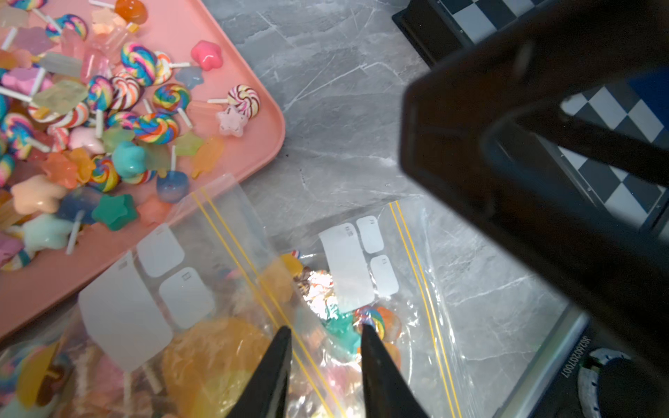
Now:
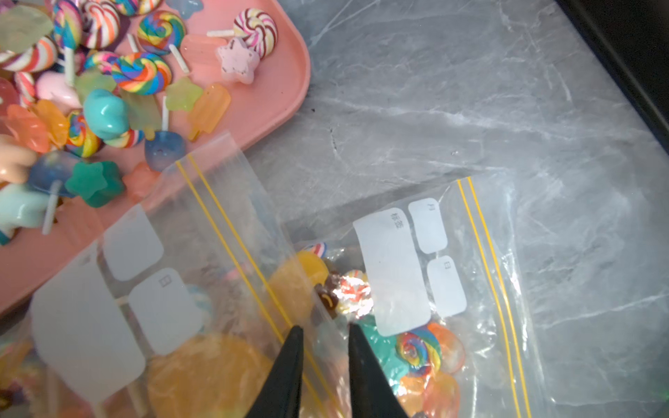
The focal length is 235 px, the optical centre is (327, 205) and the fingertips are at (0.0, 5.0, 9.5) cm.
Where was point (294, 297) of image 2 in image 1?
[279, 286]
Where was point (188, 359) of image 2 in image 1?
[203, 332]
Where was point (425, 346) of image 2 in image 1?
[372, 319]
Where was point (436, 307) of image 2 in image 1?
[378, 291]
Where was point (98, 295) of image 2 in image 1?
[134, 288]
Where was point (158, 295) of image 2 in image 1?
[181, 286]
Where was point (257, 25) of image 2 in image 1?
[245, 96]
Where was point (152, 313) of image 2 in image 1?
[177, 299]
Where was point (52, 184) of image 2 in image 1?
[77, 213]
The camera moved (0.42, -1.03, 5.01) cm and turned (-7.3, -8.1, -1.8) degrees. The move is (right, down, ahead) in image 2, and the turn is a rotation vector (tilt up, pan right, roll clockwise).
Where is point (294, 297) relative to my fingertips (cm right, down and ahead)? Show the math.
Same point in image 1: (279, 286)
Lens distortion: small
With the camera's turn undone = (279, 286) rotated by (7.3, 8.1, 1.8) degrees = (312, 252)
Shift in y = 252 - 297 = -45 px
Pixels from centre = 252 - 205 = 47 px
Depth = (focal length * move down - pixels from centre * move ahead) / shift = (235 * (-1.03) - 47 * 5.01) / (-45) = (-242.05 - 235.47) / (-45) = -477.52 / (-45) = 10.6 cm
Right of the camera: about -1.5 cm
Down from the camera: about 3.9 cm
Offset = (right, down, depth) - fingertips = (-1.5, 3.9, 10.6) - (0.0, 5.0, 9.5) = (-1.5, -1.1, 1.1) cm
Is that point where the fingertips would close? maybe
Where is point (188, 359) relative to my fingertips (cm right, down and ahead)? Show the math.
Same point in image 1: (203, 332)
Lens distortion: small
With the camera's turn undone = (203, 332) rotated by (7.3, 8.1, 1.8) degrees = (245, 287)
Shift in y = 287 - 359 = -72 px
Pixels from centre = 287 - 205 = 82 px
Depth = (focal length * move down - pixels from centre * move ahead) / shift = (235 * (-1.03) - 82 * 5.01) / (-72) = (-242.05 - 410.82) / (-72) = -652.87 / (-72) = 9.1 cm
Right of the camera: about -5.4 cm
Down from the camera: about 5.6 cm
Offset = (right, down, depth) - fingertips = (-5.4, 5.6, 9.1) - (0.0, 5.0, 9.5) = (-5.4, 0.6, -0.4) cm
Is that point where the fingertips would close? no
